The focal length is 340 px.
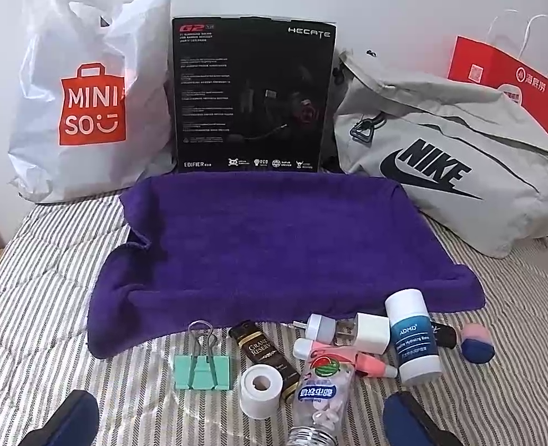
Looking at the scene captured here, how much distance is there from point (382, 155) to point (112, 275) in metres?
0.37

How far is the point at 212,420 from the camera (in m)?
0.21

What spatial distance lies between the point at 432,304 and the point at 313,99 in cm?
30.8

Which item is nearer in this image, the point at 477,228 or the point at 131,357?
the point at 131,357

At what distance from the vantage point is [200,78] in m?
0.42

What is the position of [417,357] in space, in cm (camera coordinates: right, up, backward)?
(11.3, -9.7, -23.0)

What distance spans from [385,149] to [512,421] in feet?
1.20

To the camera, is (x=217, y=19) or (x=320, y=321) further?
(x=217, y=19)

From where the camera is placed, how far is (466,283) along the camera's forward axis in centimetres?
29.9

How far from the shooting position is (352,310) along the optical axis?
11.38 inches

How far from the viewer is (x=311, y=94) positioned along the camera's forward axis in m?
0.45

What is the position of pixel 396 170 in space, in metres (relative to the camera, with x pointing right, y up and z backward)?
(0.168, 0.078, -0.448)

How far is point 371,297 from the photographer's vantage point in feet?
0.93

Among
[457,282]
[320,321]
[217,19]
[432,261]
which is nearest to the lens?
[320,321]

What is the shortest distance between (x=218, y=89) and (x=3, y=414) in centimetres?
44.1

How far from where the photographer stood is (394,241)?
39.5 cm

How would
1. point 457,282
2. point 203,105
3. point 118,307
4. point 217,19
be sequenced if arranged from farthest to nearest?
point 203,105 → point 217,19 → point 457,282 → point 118,307

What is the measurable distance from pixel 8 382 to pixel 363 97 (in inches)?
20.73

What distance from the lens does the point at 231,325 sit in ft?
0.91

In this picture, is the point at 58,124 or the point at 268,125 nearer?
the point at 58,124

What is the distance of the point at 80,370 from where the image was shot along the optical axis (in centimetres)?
22.5

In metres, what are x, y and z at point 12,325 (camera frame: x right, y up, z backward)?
(-0.256, -0.088, -0.250)

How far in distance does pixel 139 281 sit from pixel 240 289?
0.09m
